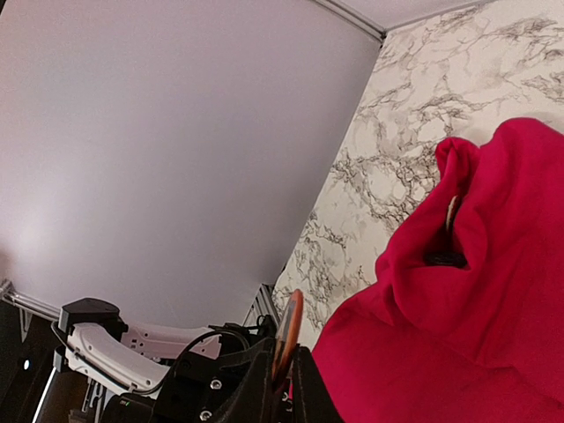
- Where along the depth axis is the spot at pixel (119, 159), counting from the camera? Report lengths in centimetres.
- 62.7 centimetres
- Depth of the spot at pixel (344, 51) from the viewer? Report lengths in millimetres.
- 677 millimetres
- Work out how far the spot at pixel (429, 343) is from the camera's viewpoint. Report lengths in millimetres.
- 281 millimetres
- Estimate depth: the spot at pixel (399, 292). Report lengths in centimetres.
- 22.8 centimetres
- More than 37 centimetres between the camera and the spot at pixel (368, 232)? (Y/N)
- Y
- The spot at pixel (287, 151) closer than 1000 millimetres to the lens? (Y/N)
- Y
